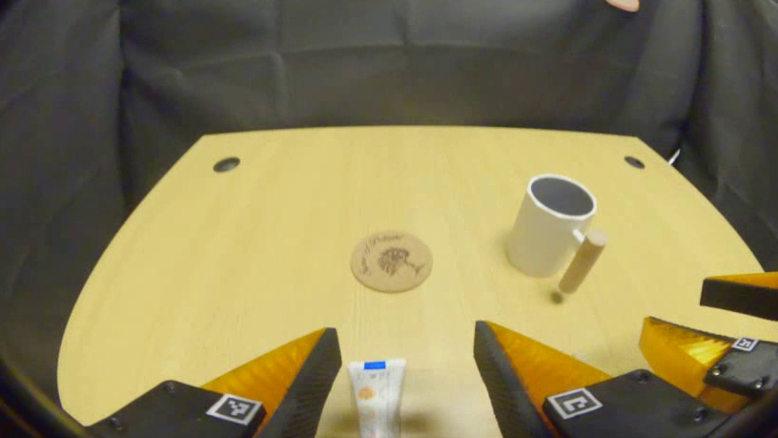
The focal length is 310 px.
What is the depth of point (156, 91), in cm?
68.9
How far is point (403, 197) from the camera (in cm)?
50.8
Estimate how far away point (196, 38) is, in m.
0.63
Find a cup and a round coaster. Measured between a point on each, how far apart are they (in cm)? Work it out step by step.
Cup: at (549, 236), depth ≈ 31.9 cm
Round coaster: at (392, 258), depth ≈ 38.7 cm
Gap in the image plane ≈ 18.7 cm
Depth gap = 38.7 − 31.9 = 6.8 cm
Distance = √(gap in the image plane² + depth gap²) = √(18.7² + 6.8²) = 19.9 cm
